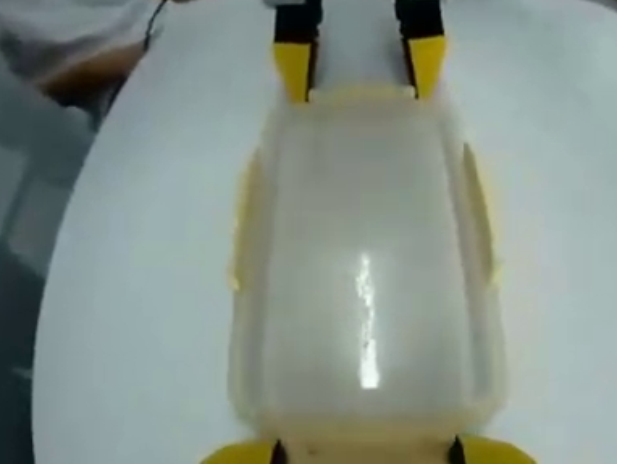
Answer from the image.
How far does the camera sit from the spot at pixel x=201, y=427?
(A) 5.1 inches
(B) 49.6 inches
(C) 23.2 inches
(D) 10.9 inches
A
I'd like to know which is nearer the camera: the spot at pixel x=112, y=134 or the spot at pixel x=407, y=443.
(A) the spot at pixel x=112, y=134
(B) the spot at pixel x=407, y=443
B
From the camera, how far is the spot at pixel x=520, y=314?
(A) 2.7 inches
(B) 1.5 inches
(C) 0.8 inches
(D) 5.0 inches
D
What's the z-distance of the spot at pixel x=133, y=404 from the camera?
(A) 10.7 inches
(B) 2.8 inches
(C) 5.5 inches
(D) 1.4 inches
C
